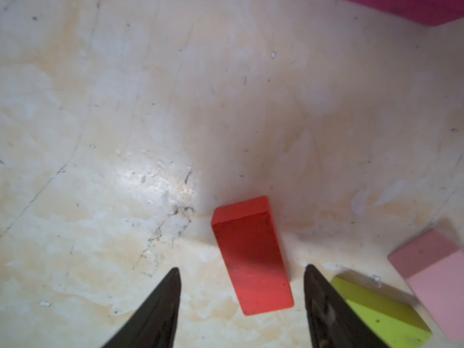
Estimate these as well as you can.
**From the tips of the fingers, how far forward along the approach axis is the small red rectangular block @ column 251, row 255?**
1 cm

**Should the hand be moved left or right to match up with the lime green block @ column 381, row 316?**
Right

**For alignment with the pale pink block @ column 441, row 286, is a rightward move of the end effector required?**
Yes

